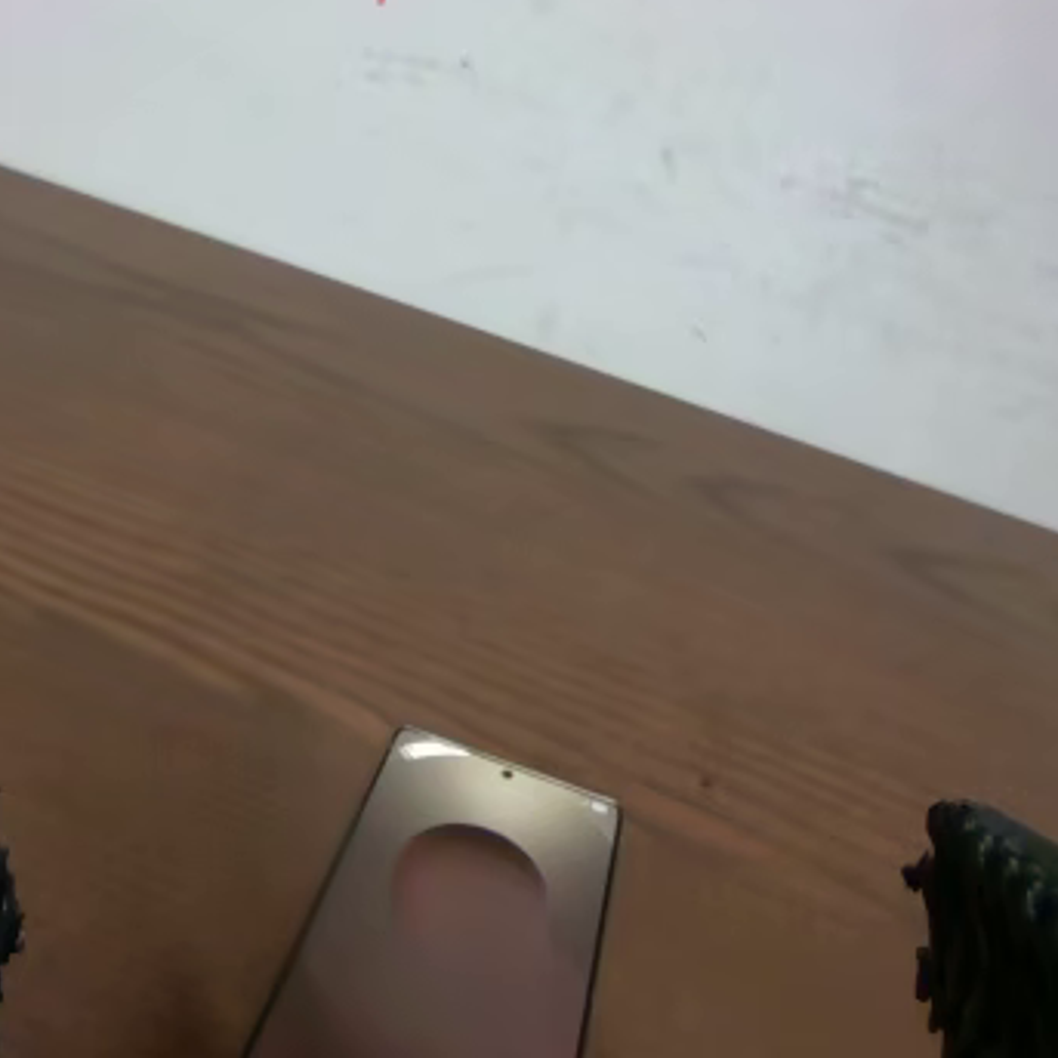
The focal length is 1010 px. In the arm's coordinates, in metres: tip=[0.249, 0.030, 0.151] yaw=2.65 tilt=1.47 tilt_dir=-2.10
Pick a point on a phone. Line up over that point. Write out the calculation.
Phone: pixel (458, 936)
Going straight down, the gripper lands: below the picture
Error right in the picture ≈ 0.037 m
Error up in the picture ≈ 0.101 m
Picture right, in the arm's axes = (cos(yaw), sin(yaw)) = (cos(2.65), sin(2.65)) = (-0.882, 0.472)
Picture up, in the arm's axes = (-sin(yaw), cos(yaw)) = (-0.472, -0.882)
Move = error right · picture right + error up · picture up = 0.037 · (-0.882, 0.472) + 0.101 · (-0.472, -0.882) = (-0.080, -0.072) m
Goal = tip + move = (0.249, 0.030) + (-0.080, -0.072) = (0.169, -0.042) m
Length of the move = √((-0.080)² + (-0.072)²) = 0.108 m
Already lined up (within 0.02 m)? 0.108 ≥ 0.02, so no
